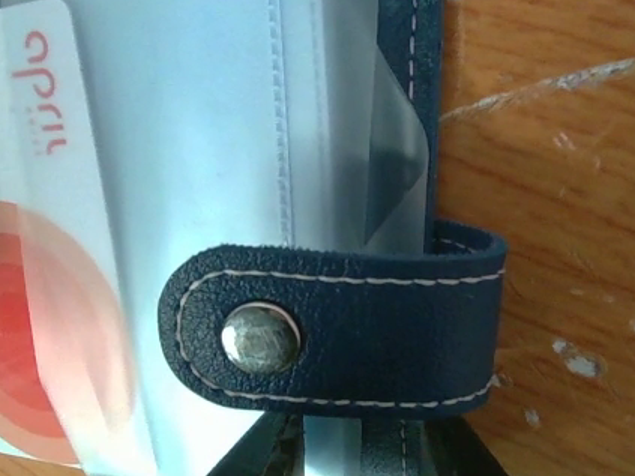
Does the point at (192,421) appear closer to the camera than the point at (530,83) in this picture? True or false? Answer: False.
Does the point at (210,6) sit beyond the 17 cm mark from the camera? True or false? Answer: False.
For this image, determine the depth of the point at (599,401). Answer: Roughly 8.2 cm.
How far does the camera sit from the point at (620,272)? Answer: Roughly 7.7 cm.
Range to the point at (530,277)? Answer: Roughly 8.2 cm.
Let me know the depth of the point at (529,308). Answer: Roughly 8.4 cm.
